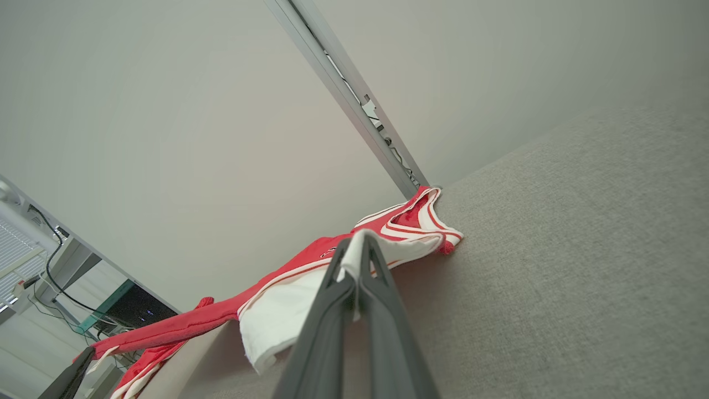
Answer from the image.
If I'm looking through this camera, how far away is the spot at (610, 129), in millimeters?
roughly 298 mm
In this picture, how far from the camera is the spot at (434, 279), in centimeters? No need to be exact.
roughly 27 cm
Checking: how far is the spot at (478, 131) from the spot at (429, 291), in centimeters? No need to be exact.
roughly 45 cm
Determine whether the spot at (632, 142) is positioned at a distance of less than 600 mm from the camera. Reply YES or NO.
YES
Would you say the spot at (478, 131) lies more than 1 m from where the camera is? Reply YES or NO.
NO
